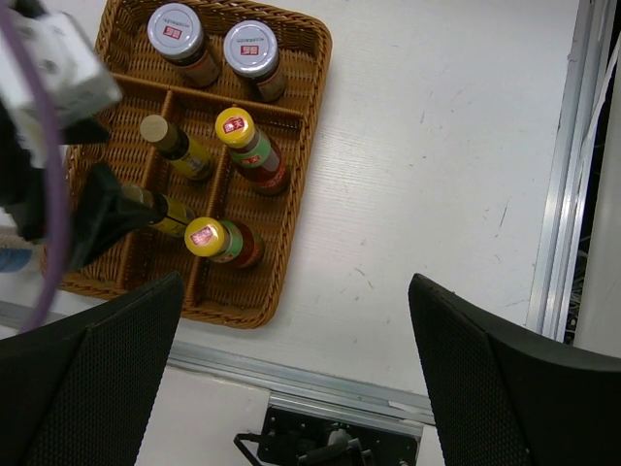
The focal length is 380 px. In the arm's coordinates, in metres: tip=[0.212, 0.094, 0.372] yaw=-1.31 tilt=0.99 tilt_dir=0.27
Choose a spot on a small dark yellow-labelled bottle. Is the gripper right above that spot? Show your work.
Small dark yellow-labelled bottle: at (176, 146)
Where the gripper would land: (312, 277)
Error right in the image ≈ -0.140 m
Error up in the image ≈ 0.136 m
Image right, in the arm's axes = (cos(yaw), sin(yaw)) = (cos(-1.31), sin(-1.31)) = (0.258, -0.966)
Image up, in the arm's axes = (-sin(yaw), cos(yaw)) = (0.966, 0.258)
Move = error right × image right + error up × image up = -0.140 × (0.258, -0.966) + 0.136 × (0.966, 0.258) = (0.095, 0.170) m
New position = tip + move = (0.212, 0.094) + (0.095, 0.170) = (0.307, 0.264) m
Length of the move = √(0.095² + 0.170²) = 0.195 m
Lined up (within 0.02 m)? 0.195 ≥ 0.02, so no
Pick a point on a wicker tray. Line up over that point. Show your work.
Wicker tray: at (234, 298)
Where the gripper would land: (312, 277)
Error right in the image ≈ -0.103 m
Error up in the image ≈ -0.028 m
Image right, in the arm's axes = (cos(yaw), sin(yaw)) = (cos(-1.31), sin(-1.31)) = (0.258, -0.966)
Image up, in the arm's axes = (-sin(yaw), cos(yaw)) = (0.966, 0.258)
Move = error right × image right + error up × image up = -0.103 × (0.258, -0.966) + (-0.028) × (0.966, 0.258) = (-0.054, 0.092) m
New position = tip + move = (0.212, 0.094) + (-0.054, 0.092) = (0.158, 0.186) m
Length of the move = √((-0.054)² + 0.092²) = 0.107 m
Already lined up (within 0.02 m)? 0.107 ≥ 0.02, so no
